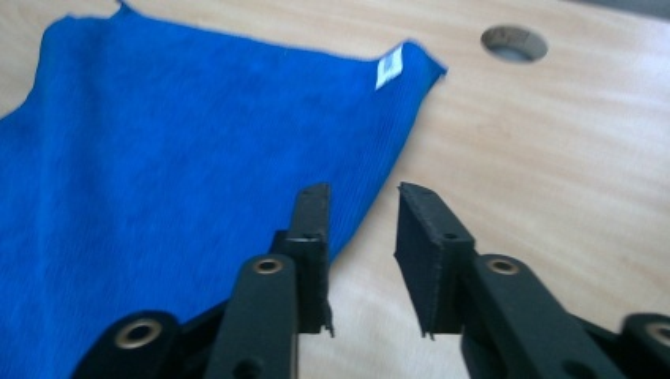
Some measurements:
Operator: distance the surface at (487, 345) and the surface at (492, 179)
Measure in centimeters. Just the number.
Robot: 15.1
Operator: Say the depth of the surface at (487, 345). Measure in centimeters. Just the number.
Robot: 6.2
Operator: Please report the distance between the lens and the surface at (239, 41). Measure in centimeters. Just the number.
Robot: 27.5
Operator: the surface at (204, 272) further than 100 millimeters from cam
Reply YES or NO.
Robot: YES
